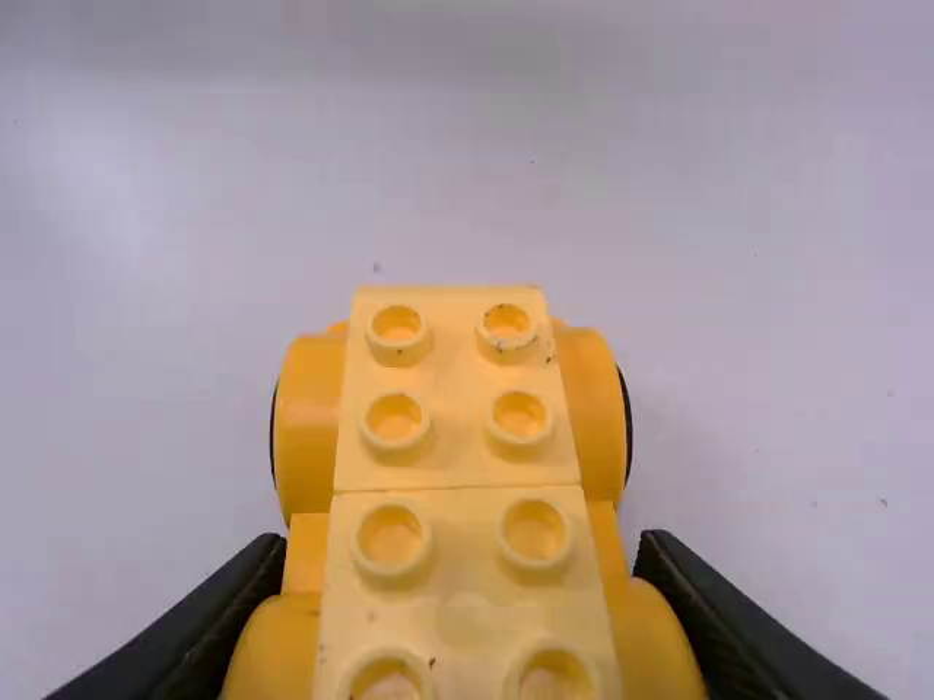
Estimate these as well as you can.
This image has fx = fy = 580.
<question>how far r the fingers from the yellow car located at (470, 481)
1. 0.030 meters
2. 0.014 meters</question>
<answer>1</answer>
